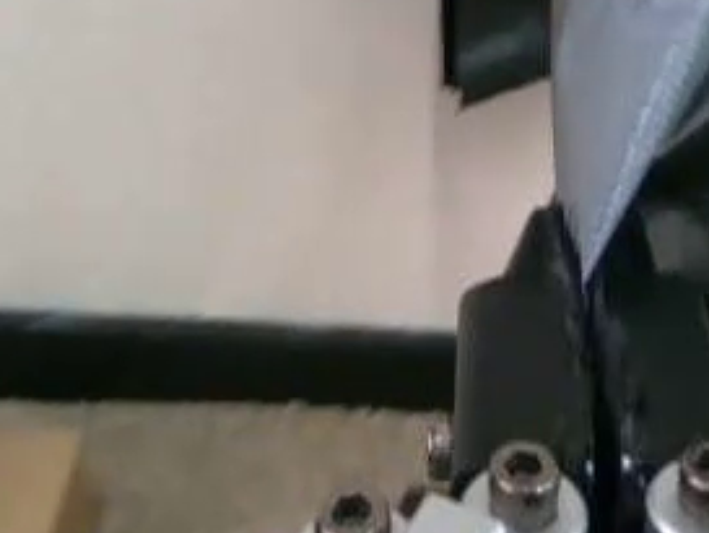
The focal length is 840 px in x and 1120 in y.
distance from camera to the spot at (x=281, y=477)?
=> Around 54.5 centimeters.
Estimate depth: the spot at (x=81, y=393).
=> Close to 57.4 centimeters.
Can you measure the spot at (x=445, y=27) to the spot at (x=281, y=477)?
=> Approximately 25.0 centimeters.
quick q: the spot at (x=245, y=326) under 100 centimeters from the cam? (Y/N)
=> Y
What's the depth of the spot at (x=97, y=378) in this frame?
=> It's about 57.0 centimeters away.
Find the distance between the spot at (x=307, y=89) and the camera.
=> The camera is 48.5 centimeters from the spot at (x=307, y=89).
